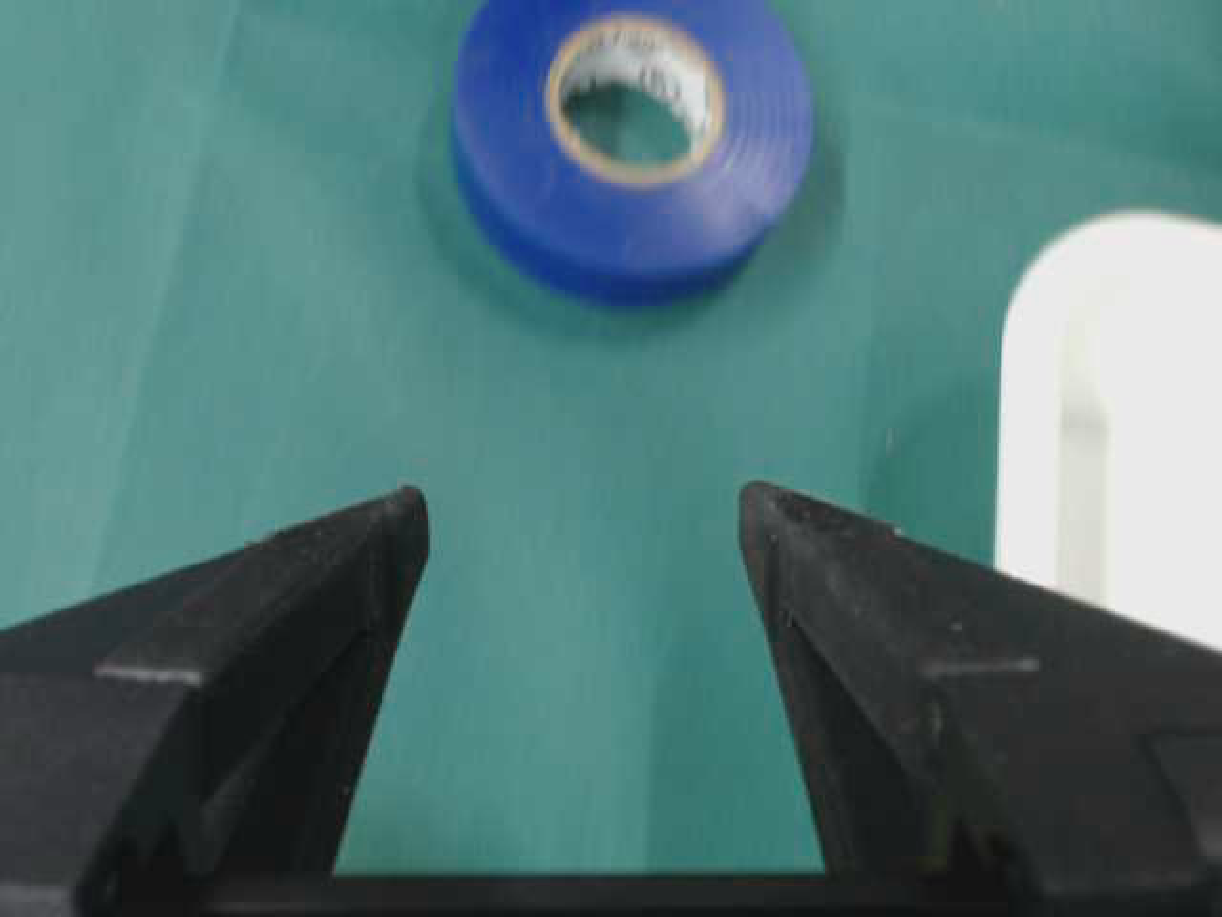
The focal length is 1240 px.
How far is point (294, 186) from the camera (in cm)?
25.9
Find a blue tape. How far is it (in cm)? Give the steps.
Location: (608, 239)
Endpoints: (455, 152), (808, 152)
Size in the image = 808 - 455 = 353 px
Real size ≈ 7.3 cm
Depth = focal length * real size / size in the image = 1240 * 7.3 / 353 = 25.6 cm
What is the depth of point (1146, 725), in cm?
8.1
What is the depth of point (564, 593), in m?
0.243
